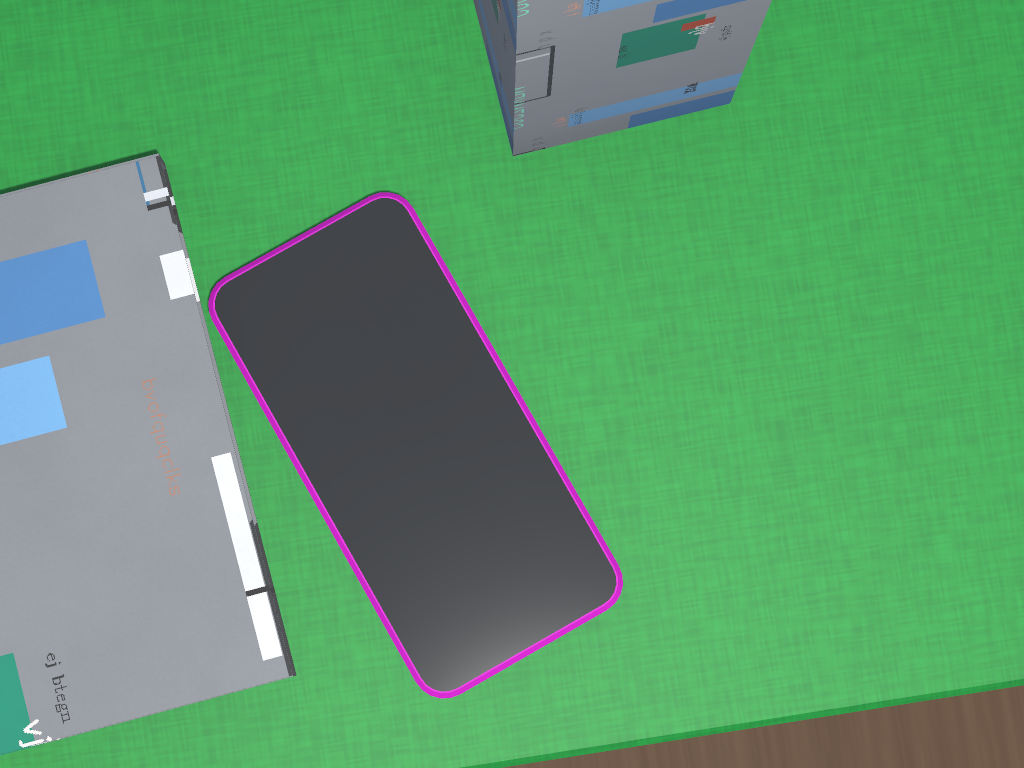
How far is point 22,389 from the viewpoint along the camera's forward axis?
737 millimetres

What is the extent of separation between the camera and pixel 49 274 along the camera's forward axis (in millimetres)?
742

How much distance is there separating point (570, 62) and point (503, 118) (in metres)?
0.104

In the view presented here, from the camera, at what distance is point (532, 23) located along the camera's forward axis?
0.610 meters

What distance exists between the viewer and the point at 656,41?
2.168 feet

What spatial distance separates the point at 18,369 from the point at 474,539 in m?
0.143

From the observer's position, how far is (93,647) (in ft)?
2.391

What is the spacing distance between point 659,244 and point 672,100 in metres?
0.046

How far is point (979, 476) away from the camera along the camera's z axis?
752 millimetres

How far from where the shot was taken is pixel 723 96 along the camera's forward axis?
751 mm

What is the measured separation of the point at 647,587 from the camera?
747mm

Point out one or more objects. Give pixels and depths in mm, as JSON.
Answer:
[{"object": "phone", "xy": [415, 445], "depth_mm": 744}]

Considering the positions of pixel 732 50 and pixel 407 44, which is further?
pixel 407 44

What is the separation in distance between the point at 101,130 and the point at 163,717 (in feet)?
0.585

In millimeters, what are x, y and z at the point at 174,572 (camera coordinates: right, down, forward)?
(-98, 55, 731)

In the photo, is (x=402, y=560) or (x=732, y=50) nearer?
(x=732, y=50)

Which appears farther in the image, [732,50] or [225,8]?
[225,8]

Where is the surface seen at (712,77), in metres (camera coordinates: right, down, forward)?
(0.058, -0.088, 0.721)
